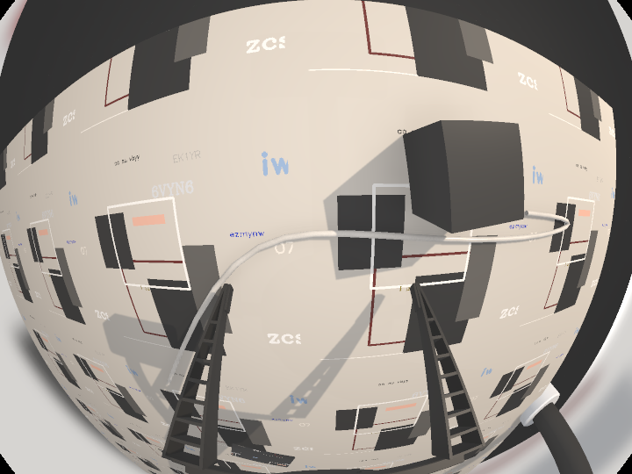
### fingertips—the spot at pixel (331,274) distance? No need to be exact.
19 mm

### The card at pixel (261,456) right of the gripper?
no

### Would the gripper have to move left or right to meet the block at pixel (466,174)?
right

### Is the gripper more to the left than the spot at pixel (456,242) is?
yes

